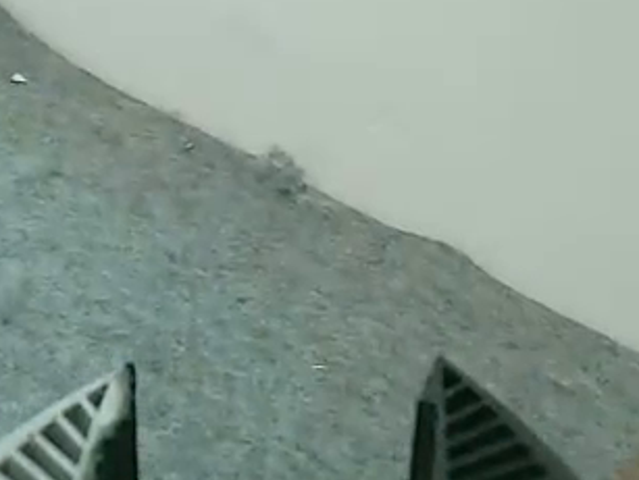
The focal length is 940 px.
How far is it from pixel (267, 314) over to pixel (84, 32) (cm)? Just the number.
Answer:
24
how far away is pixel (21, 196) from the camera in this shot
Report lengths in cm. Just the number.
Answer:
41
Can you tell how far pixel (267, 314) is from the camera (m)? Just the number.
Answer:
0.39
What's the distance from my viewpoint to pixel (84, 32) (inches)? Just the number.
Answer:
21
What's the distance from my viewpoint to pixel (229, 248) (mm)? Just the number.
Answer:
429
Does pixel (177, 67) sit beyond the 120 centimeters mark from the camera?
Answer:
no
